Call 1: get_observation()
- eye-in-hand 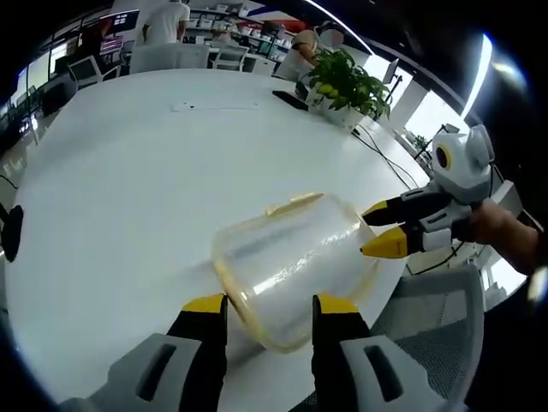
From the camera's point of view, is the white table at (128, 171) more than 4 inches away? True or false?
True.
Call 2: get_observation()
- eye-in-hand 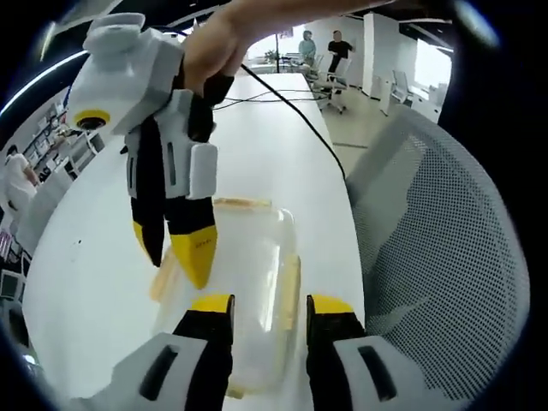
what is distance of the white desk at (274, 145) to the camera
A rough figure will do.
15 inches.
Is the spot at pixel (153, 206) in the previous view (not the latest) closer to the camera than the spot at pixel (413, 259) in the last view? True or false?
False.
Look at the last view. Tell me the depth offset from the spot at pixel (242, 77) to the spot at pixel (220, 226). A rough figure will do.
-40 inches.
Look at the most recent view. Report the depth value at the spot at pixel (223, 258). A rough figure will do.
9 inches.
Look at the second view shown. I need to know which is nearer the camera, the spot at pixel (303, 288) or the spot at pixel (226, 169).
The spot at pixel (303, 288).
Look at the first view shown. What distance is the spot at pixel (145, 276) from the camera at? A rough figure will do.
6 inches.
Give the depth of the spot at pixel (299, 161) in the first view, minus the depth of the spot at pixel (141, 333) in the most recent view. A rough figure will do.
9 inches.
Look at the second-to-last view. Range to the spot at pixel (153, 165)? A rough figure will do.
9 inches.
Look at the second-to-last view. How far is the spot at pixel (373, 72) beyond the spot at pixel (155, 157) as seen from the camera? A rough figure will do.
135 inches.
